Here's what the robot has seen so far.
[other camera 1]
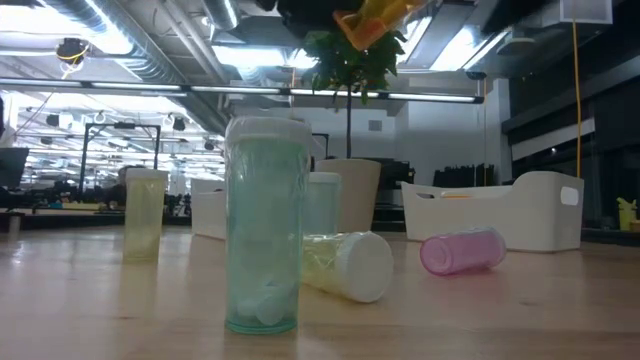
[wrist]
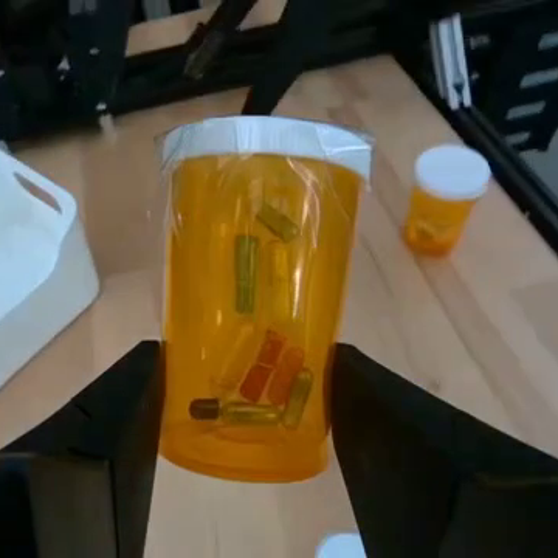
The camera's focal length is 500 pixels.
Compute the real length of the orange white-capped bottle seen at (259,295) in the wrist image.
around 0.069 metres
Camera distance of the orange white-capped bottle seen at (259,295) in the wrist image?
The camera is 0.094 metres from the orange white-capped bottle seen at (259,295) in the wrist image.
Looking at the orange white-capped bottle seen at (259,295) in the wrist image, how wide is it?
Looks like 0.036 metres.
